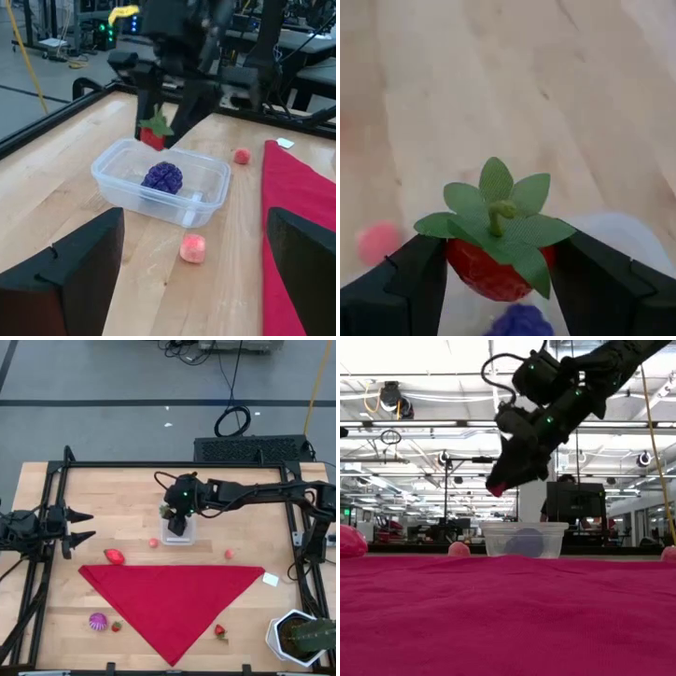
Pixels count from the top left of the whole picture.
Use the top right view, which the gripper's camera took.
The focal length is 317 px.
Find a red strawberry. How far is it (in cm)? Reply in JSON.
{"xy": [493, 266], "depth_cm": 8.1}
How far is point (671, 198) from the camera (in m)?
0.216
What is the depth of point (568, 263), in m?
0.085
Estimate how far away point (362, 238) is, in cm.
20.1
